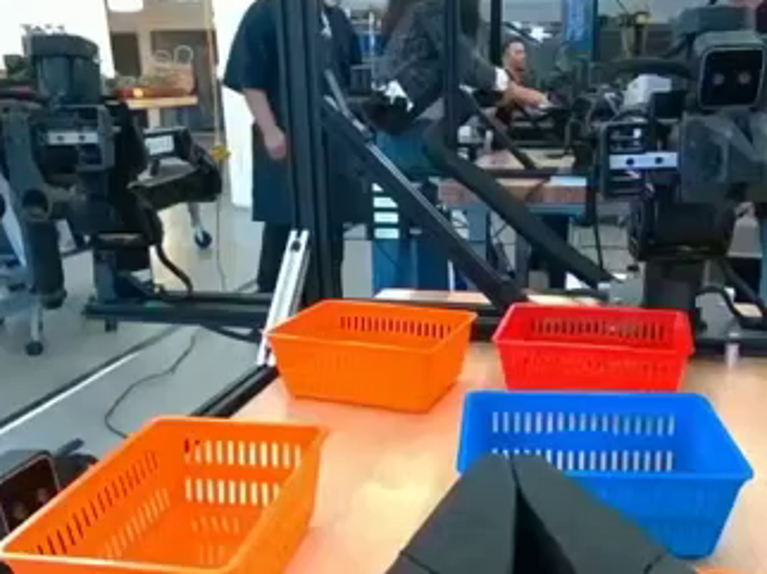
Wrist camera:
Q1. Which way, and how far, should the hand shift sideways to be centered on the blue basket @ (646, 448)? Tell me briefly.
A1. Probably 11.9 centimeters to the right.

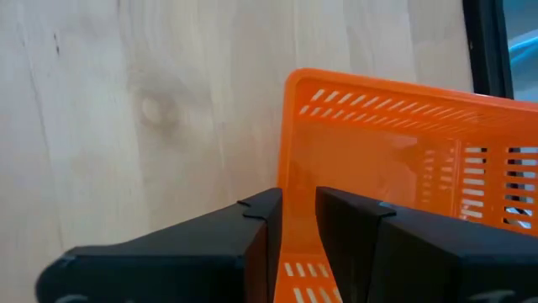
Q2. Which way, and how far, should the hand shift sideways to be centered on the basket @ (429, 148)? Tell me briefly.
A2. Probably 11.7 centimeters to the right.

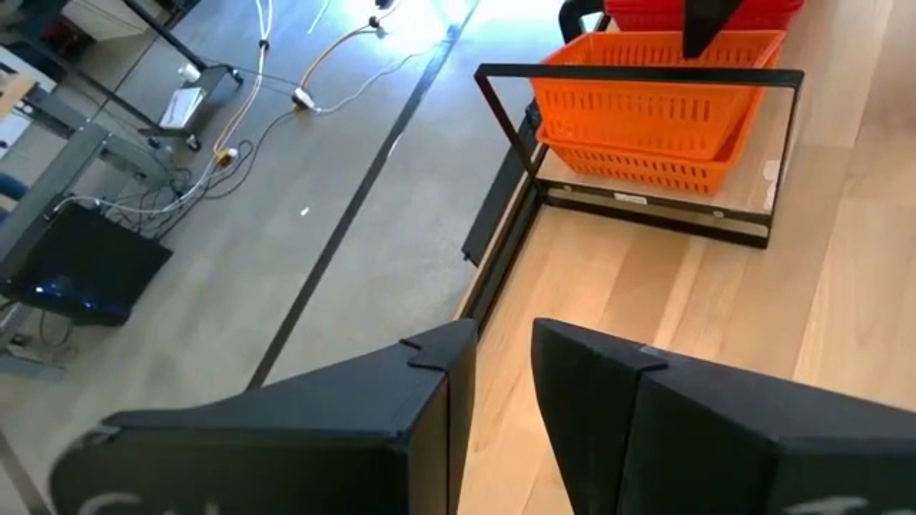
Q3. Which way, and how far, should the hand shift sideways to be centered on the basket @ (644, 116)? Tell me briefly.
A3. Probably 13.2 centimeters to the right.

